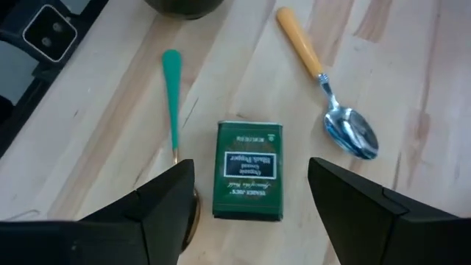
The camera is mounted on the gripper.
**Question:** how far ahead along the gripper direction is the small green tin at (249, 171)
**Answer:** 80 mm

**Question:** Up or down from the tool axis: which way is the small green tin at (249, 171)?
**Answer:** down

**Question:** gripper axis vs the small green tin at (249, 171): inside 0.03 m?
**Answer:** no

